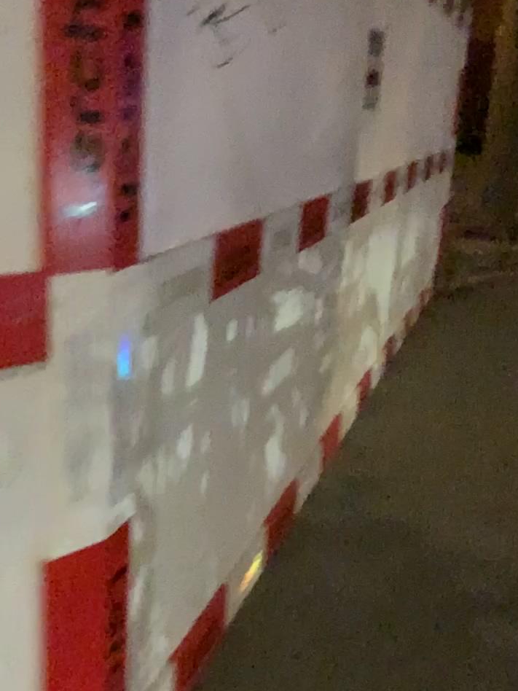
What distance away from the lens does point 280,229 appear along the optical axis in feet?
10.9

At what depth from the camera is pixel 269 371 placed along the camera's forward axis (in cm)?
345

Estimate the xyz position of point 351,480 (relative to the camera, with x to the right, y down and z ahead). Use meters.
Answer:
(0.37, 0.54, 4.62)

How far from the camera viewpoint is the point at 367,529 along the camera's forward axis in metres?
4.10

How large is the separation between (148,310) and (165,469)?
39 centimetres

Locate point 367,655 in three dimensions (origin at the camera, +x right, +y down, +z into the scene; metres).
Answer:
(0.30, 0.85, 3.12)

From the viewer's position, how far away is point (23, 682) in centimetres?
199

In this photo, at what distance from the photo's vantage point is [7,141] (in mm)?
1777

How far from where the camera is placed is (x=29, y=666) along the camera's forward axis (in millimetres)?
1991

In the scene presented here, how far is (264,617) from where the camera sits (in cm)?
333

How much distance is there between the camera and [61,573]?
6.66ft

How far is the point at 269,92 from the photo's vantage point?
9.98 ft

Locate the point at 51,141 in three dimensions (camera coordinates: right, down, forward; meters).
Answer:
(-0.33, -0.32, 1.85)
